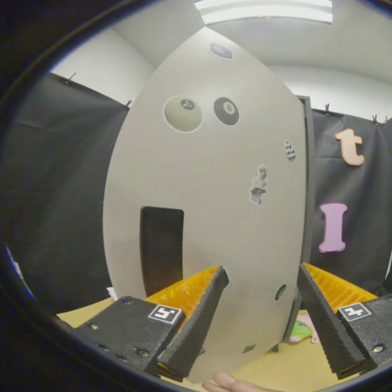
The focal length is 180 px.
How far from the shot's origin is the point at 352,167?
2.002ft

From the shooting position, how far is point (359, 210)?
56.9cm

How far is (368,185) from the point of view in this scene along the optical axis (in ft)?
1.81

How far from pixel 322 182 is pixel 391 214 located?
46.2 centimetres

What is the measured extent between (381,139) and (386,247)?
737 mm

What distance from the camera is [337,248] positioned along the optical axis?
0.60m

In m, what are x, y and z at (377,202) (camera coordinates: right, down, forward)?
(0.877, 0.038, 0.514)

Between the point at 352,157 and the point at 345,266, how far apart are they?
674mm

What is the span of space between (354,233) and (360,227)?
0.182 ft

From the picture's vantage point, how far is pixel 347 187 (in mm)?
617

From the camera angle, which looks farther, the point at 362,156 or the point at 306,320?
the point at 362,156

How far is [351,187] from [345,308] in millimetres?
886

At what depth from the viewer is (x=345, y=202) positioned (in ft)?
2.01

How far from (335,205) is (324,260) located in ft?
1.08

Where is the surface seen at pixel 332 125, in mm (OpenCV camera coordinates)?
(728, -485, 692)

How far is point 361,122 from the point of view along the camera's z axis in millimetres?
589

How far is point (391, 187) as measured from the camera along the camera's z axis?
1.533ft

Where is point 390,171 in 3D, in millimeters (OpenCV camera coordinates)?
(999, -170, 473)

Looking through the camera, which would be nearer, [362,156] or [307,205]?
[307,205]

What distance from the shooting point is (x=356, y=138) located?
1.979 ft
